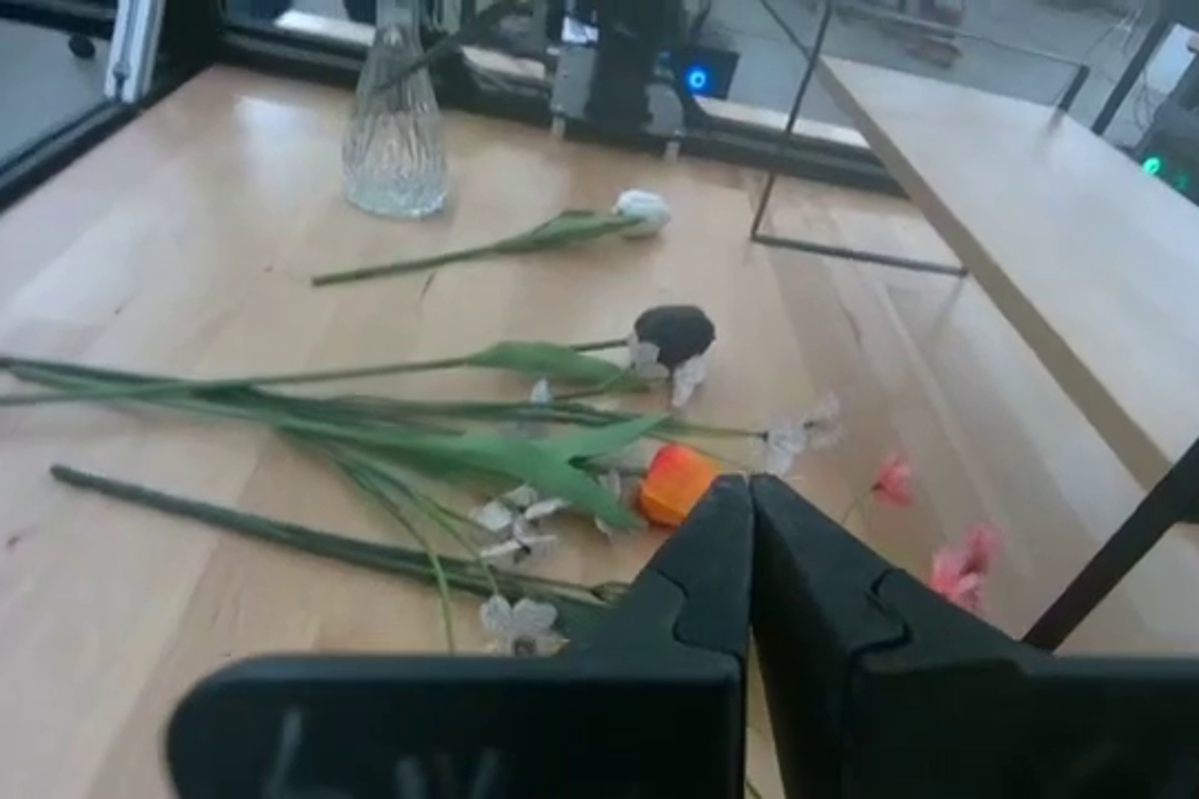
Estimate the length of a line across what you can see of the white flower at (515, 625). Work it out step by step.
Actual size ≈ 2.8 cm
Opposite edges: (483, 622), (554, 630)
Apparent size = sqrt((554 - 483)^2 + (630 - 622)^2) = 71 px
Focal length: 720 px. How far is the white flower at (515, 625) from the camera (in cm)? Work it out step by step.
Depth = focal length * actual size / apparent size = 720 * 2.8 / 71 = 28.4 cm
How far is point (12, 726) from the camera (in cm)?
21.5
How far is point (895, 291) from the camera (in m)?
0.576
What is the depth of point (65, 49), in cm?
55.8
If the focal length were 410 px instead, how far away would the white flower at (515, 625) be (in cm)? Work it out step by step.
Depth = focal length * actual size / apparent size = 410 * 2.8 / 71 = 16.2 cm
